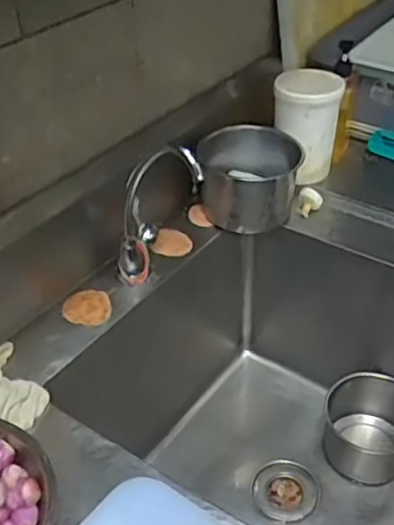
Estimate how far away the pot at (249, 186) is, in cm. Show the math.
Opposite edges: (248, 124), (248, 235)
Actual size: about 19.2 cm
Size in the image = 235 - 124 = 111 px
Focal length: about 600 px
Depth = focal length * actual size / size in the image = 600 * 19.2 / 111 = 103.8 cm
